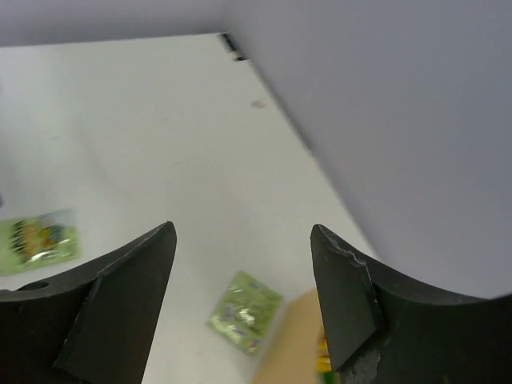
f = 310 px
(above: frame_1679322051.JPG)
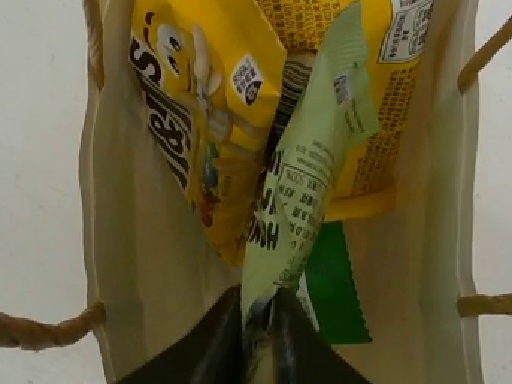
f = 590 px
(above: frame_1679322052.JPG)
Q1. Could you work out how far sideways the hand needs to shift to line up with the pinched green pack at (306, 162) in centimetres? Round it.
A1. right: 1 cm

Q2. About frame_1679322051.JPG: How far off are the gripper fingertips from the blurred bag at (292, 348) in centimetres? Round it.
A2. 33 cm

